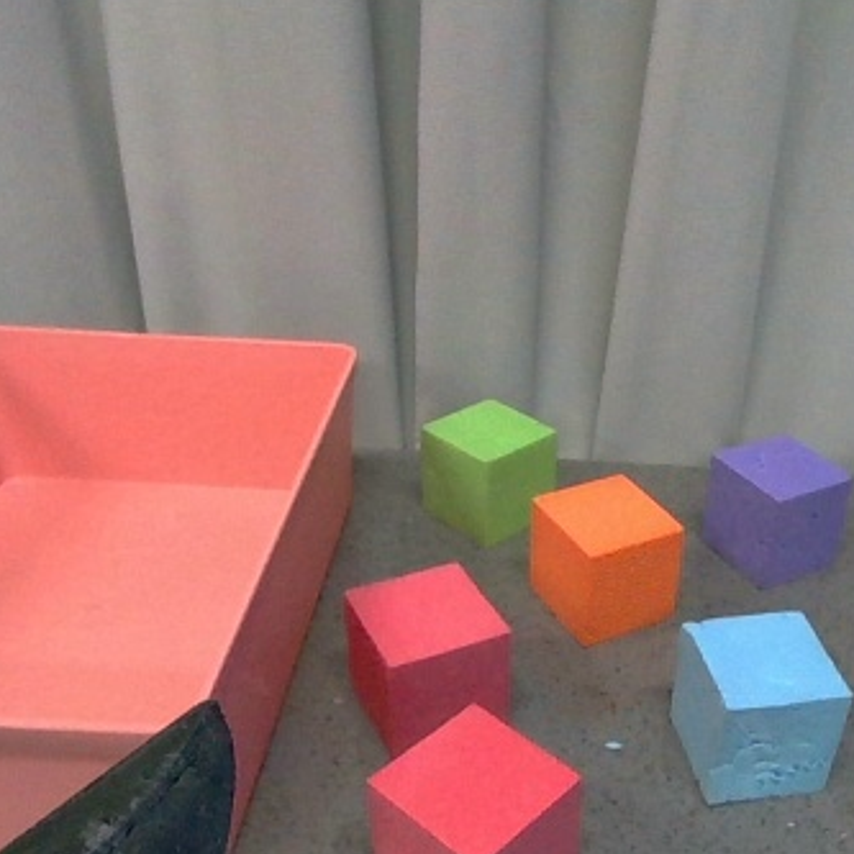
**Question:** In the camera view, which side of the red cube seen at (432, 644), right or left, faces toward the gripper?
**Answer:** right

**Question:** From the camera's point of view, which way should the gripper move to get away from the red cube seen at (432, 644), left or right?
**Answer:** right

